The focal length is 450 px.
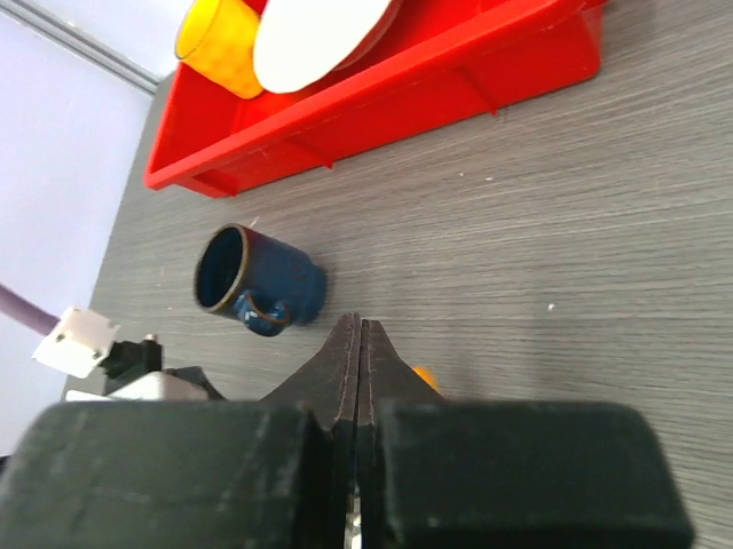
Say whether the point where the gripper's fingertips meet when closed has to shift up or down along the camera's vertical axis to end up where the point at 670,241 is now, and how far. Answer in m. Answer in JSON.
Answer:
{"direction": "up", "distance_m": 0.032}

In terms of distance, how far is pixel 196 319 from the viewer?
46.4 centimetres

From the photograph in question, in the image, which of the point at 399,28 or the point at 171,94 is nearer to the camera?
the point at 399,28

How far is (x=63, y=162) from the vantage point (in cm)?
73.8

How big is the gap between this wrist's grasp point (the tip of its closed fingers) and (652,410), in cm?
13.4

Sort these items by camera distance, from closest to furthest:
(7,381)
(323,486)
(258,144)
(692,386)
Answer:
(323,486)
(692,386)
(258,144)
(7,381)

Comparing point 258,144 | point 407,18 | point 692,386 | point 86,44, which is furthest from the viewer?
point 86,44

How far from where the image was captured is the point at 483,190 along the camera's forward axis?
275 mm

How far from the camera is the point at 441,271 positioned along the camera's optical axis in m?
0.279

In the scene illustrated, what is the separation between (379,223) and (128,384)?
206 mm

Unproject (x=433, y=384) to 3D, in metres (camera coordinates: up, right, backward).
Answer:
(-0.063, 0.037, -0.255)

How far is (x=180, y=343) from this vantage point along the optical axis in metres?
0.473

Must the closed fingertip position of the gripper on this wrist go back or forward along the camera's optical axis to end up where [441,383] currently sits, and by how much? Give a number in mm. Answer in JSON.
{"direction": "forward", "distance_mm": 107}

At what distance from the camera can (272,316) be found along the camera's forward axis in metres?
0.293

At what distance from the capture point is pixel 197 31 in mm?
472

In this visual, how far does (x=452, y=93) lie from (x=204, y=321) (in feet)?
1.065

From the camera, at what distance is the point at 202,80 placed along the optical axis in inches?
19.60

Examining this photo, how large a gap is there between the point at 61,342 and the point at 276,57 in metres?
0.361

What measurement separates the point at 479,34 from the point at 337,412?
0.198m

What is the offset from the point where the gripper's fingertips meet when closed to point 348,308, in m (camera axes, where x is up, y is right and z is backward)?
(-0.007, -0.011, -0.174)

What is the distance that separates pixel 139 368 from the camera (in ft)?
0.535

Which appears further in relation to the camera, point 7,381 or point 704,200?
point 7,381

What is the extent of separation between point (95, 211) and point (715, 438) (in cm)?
86.9

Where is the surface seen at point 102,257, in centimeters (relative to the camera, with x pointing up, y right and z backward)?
(2.7, -44.3, -74.2)

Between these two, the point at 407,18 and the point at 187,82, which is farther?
the point at 187,82

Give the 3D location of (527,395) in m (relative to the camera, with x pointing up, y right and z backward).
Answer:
(-0.061, 0.080, -0.223)

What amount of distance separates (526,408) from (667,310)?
0.199 metres
